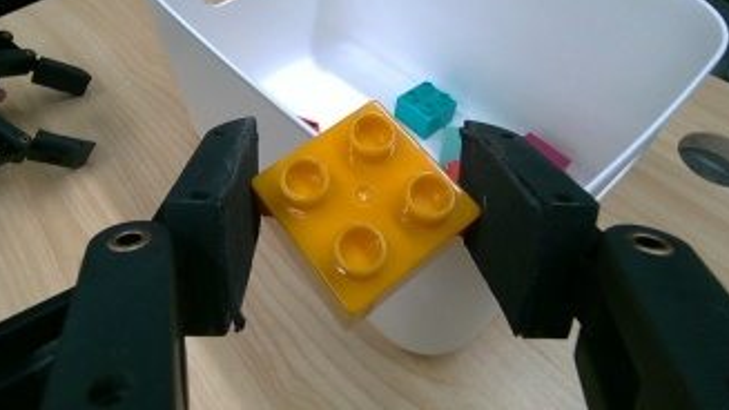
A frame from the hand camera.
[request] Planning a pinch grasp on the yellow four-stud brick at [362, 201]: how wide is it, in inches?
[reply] 1.3 in
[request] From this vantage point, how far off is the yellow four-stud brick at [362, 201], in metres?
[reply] 0.095 m
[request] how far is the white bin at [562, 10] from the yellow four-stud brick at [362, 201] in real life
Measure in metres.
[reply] 0.231 m
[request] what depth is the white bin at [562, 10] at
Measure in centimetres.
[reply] 26.8 cm
